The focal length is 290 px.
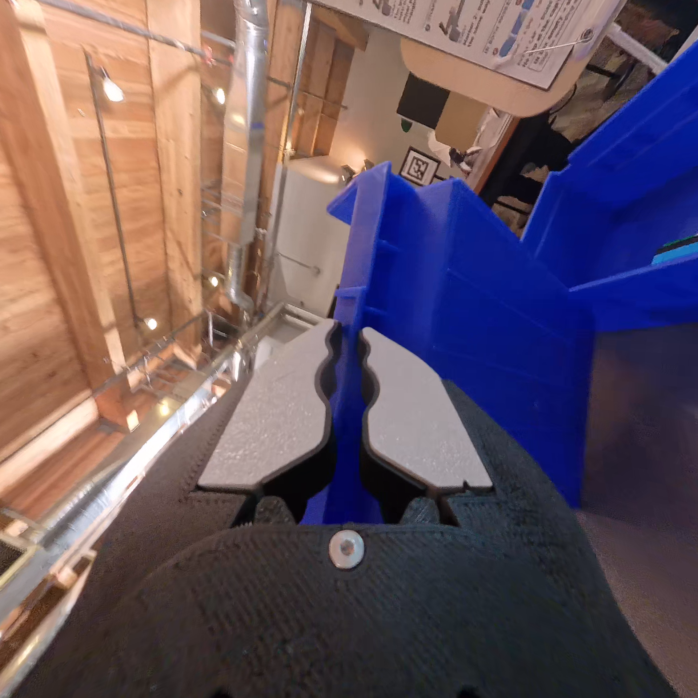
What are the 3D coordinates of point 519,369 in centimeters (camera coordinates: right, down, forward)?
(10.7, 1.3, 18.3)

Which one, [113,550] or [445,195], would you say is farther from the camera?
[445,195]

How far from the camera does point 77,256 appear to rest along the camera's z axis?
2.205 meters

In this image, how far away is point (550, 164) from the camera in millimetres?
1732

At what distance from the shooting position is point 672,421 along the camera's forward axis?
0.234 metres

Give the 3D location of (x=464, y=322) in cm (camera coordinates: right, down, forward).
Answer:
(5.9, -1.3, 15.0)

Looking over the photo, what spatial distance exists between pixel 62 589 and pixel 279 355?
6.096 meters

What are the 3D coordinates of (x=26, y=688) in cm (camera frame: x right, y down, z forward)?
(-4.3, 4.5, 3.9)

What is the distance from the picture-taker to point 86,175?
2333mm

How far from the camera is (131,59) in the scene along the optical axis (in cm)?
230.7

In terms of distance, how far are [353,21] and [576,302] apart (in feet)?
21.626

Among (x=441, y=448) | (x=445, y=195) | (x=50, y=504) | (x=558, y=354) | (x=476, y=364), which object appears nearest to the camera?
(x=441, y=448)

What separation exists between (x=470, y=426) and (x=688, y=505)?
25.7 centimetres

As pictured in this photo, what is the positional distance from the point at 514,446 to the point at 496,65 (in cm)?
49.7

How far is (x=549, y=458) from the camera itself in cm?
20.9

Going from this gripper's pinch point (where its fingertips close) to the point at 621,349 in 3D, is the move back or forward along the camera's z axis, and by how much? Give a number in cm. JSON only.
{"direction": "forward", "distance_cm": 15.8}

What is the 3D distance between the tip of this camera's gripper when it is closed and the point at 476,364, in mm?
72

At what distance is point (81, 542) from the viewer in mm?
3558

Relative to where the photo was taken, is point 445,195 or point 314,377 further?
point 445,195

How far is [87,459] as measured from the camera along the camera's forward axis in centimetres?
338.9

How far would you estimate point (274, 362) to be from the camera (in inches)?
4.00

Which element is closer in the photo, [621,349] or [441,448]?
[441,448]

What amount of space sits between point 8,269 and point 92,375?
1.343 metres

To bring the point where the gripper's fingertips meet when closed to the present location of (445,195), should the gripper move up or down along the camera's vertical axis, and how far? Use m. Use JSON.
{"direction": "up", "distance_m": 0.062}

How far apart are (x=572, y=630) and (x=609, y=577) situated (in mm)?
295

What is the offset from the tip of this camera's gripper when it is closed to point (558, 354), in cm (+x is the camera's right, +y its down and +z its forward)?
(15.5, 1.3, 7.1)

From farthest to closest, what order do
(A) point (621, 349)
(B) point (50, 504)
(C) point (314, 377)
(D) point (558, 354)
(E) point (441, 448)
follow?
1. (B) point (50, 504)
2. (A) point (621, 349)
3. (D) point (558, 354)
4. (C) point (314, 377)
5. (E) point (441, 448)
